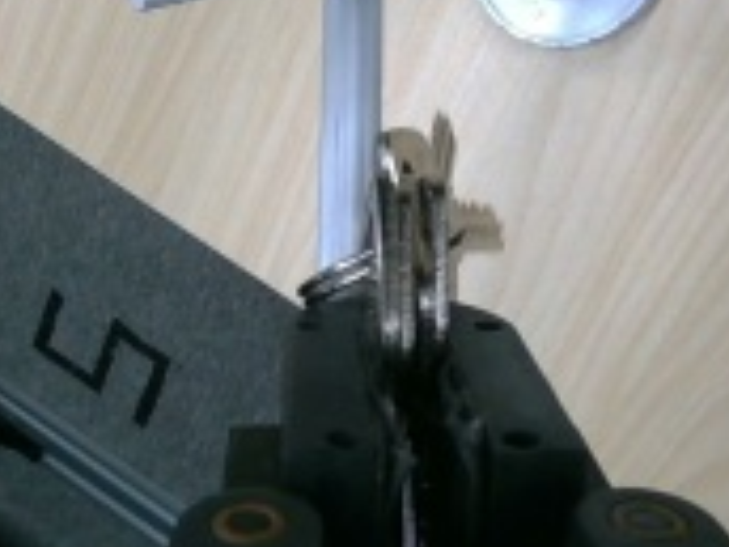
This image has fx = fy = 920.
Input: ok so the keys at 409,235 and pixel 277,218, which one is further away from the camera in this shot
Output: Pixel 277,218
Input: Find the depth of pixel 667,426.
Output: Around 32.2 centimeters
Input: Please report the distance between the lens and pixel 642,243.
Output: Around 30.9 centimeters
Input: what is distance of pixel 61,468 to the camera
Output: Around 129.4 centimeters
